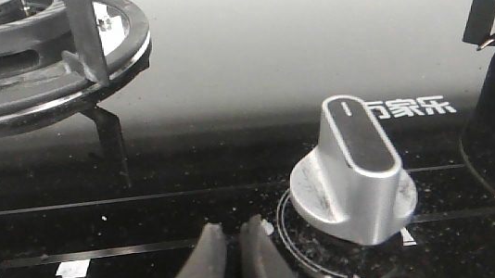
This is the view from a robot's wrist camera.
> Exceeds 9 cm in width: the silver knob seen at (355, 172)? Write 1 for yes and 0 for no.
0
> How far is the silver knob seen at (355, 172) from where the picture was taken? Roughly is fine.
13 cm
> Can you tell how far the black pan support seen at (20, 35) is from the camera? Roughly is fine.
27 cm
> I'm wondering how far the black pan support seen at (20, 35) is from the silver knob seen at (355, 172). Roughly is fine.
23 cm
